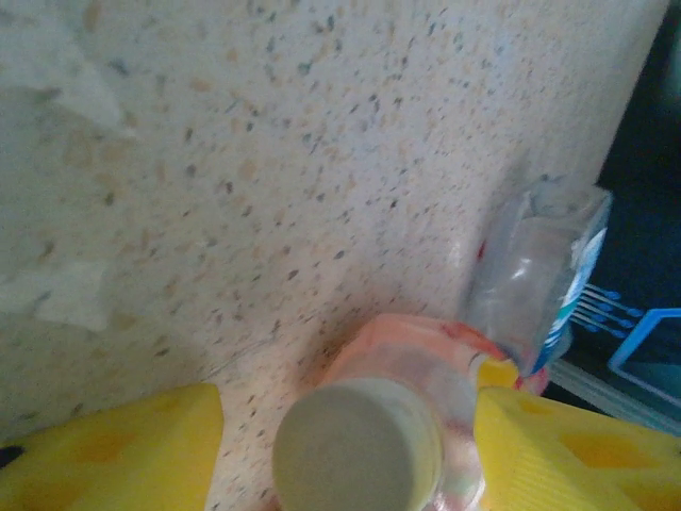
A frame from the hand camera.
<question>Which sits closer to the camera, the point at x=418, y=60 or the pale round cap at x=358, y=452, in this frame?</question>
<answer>pale round cap at x=358, y=452</answer>
